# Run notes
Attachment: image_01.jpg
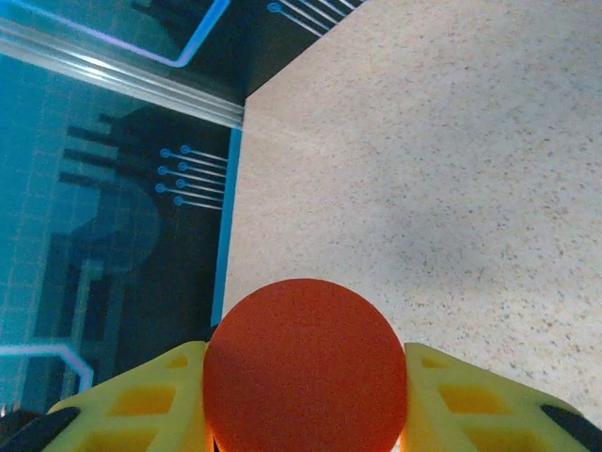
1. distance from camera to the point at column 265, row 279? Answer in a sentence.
The point at column 265, row 279 is at a depth of 58.7 cm.
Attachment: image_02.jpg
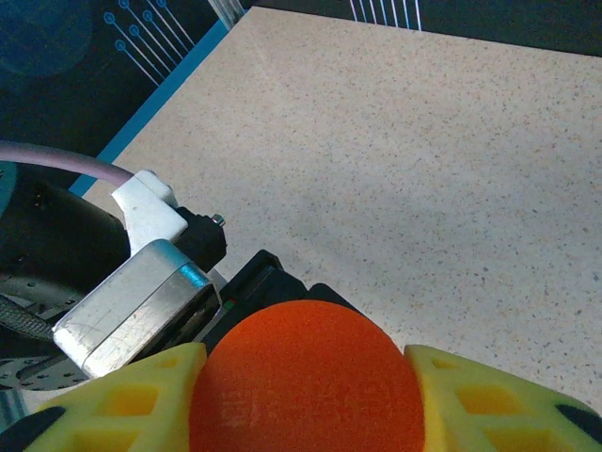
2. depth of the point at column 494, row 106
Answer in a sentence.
Measured from the camera, the point at column 494, row 106 is 39.3 cm away.
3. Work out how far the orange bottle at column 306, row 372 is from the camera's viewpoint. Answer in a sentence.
Along the camera's viewing axis, the orange bottle at column 306, row 372 is 7.6 cm out.
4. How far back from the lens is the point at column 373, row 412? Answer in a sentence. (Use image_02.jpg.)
The estimated depth of the point at column 373, row 412 from the camera is 7.2 cm.
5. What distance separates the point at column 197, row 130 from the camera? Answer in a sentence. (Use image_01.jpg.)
Along the camera's viewing axis, the point at column 197, row 130 is 78.8 cm out.
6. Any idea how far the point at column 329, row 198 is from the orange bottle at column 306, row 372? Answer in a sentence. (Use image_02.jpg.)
The straight-line distance between the point at column 329, row 198 and the orange bottle at column 306, row 372 is 35.7 cm.
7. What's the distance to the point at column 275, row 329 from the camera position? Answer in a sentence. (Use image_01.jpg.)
The z-distance from the camera to the point at column 275, row 329 is 8.8 cm.
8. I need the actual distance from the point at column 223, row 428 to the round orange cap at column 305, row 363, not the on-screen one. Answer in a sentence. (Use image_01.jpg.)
Measured in 3D, the distance from the point at column 223, row 428 to the round orange cap at column 305, row 363 is 2.4 cm.
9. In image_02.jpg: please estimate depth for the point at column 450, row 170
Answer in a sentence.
The distance between the lens and the point at column 450, row 170 is 38.1 cm.
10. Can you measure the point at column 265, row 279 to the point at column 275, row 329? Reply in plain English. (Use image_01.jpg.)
Straight-line distance, the point at column 265, row 279 to the point at column 275, row 329: 50.4 cm.
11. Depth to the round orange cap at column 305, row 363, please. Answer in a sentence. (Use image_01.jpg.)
The depth of the round orange cap at column 305, row 363 is 8.3 cm.
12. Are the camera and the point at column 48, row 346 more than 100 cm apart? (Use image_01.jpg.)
no
